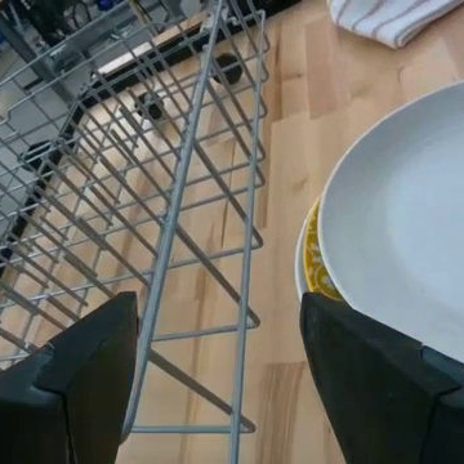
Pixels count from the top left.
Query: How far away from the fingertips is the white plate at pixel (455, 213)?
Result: It measures 7.7 inches.
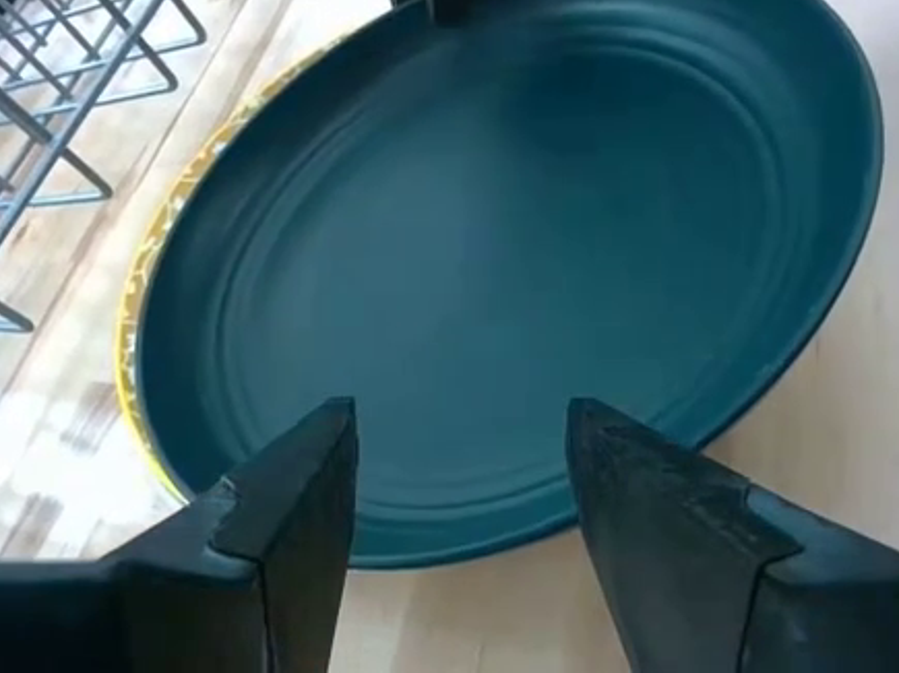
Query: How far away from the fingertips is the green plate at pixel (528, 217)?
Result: It measures 4.3 inches.
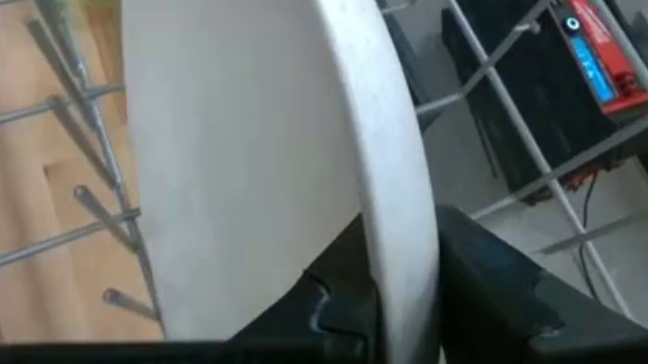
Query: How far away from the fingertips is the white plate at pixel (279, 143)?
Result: It measures 2.6 inches.
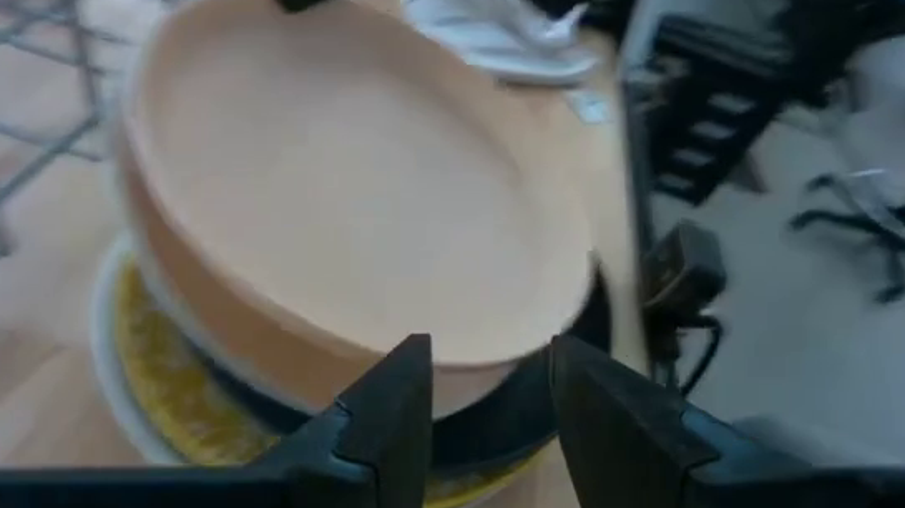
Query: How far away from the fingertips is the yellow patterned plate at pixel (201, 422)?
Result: It measures 5.2 inches.
